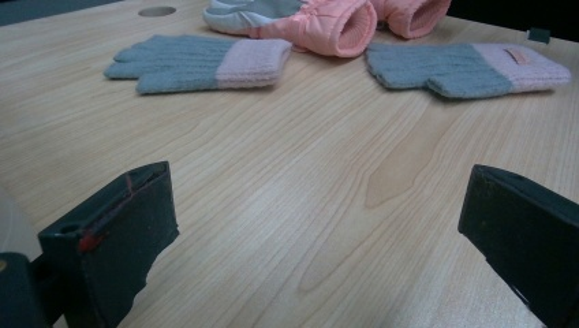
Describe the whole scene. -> A light wood-grain table is seen from a gripper, with its two dark jaws at the lower left and lower right. Two knitted gloves in grey and pink lie apart on the far side of the table. Behind them is a padded pair in pink with some pale grey and white, partly cut off by the top of the photo.
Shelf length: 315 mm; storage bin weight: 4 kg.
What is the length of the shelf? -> The shelf is 315 mm long.
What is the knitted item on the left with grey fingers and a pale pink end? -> It is a knitted glove.
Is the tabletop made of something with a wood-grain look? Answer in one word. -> Yes
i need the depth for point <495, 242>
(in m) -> Approximately 0.08 metres.
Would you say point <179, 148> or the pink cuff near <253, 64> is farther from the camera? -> The pink cuff near <253, 64>.
